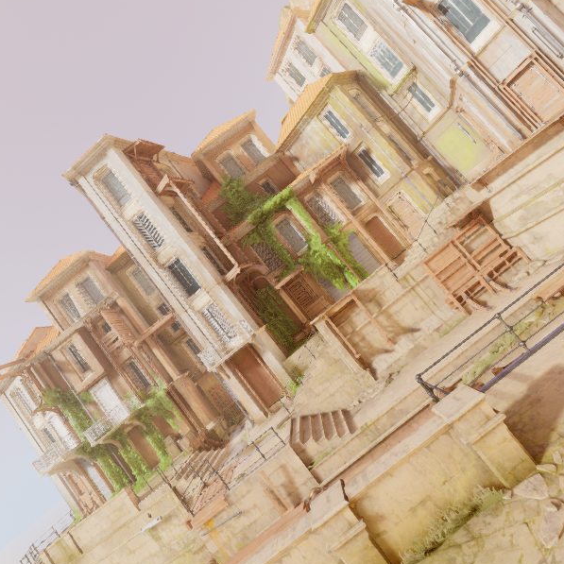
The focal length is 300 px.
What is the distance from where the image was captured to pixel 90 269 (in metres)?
23.9

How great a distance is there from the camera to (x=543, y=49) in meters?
13.2

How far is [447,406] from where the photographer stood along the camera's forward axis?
436cm

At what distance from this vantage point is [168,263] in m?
19.7

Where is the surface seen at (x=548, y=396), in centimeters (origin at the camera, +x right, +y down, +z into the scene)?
(432, 186, 493)

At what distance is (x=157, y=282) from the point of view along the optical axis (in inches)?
763

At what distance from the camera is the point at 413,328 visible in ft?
51.8

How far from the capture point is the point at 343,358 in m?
15.6

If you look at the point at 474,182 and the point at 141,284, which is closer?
the point at 474,182

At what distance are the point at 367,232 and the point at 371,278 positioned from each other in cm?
670

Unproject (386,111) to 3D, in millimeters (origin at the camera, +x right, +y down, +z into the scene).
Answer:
(7717, -12607, 22760)

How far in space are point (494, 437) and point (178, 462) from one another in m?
21.2

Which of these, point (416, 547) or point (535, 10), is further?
point (535, 10)

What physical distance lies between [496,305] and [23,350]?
32146 millimetres

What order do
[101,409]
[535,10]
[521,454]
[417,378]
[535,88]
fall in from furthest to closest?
[101,409], [535,88], [535,10], [417,378], [521,454]

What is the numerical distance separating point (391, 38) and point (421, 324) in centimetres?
1923

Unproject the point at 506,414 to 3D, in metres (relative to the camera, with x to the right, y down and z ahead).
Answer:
(3.85, 2.27, 5.19)

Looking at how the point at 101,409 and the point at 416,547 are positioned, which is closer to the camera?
the point at 416,547

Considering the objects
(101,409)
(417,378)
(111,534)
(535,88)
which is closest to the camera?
(417,378)

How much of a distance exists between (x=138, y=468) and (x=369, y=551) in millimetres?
23903

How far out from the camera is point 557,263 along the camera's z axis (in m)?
13.6

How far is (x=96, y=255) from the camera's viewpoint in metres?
24.7

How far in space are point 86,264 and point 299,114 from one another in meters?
20.3
